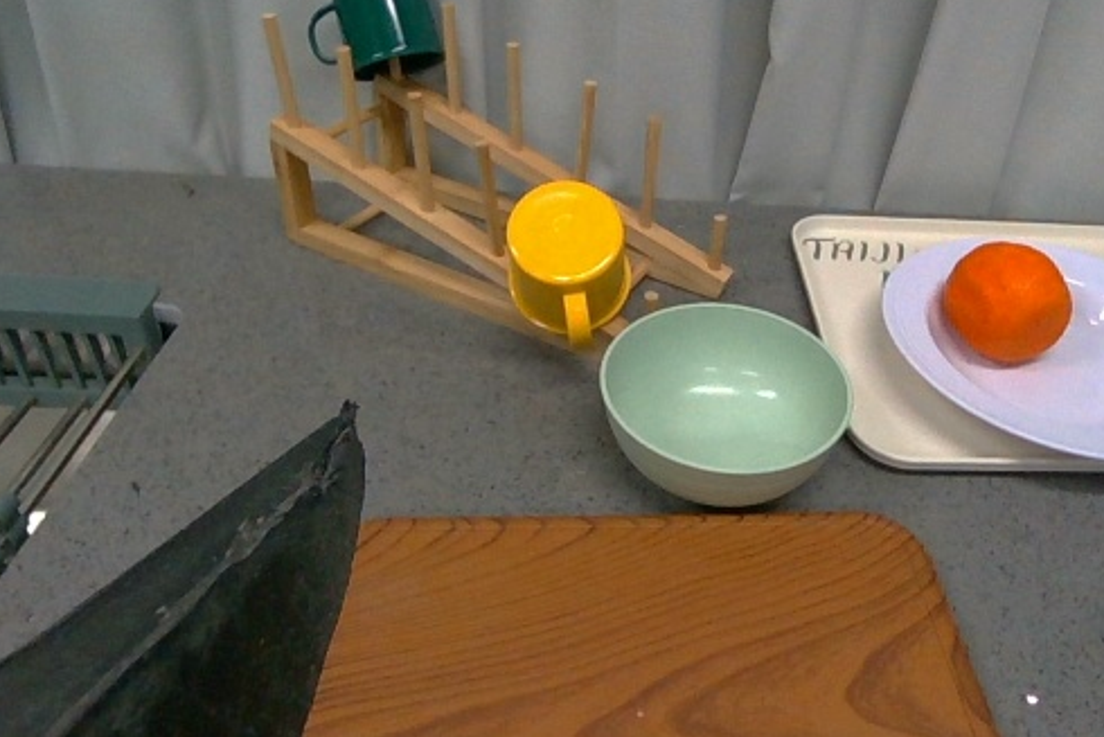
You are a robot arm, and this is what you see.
Operator: To slide the green cup away from the centre of the photo, which side of it should I push, left or right?
Robot: Right
Operator: Seen through the back of a slide of this image, which side holds the orange at [1005, 300], left or right?
Robot: Left
Operator: Counting items across the picture from one side, which side, right or left, should you count from for the orange at [1005, 300] to be counted after the green cup?
Robot: Left
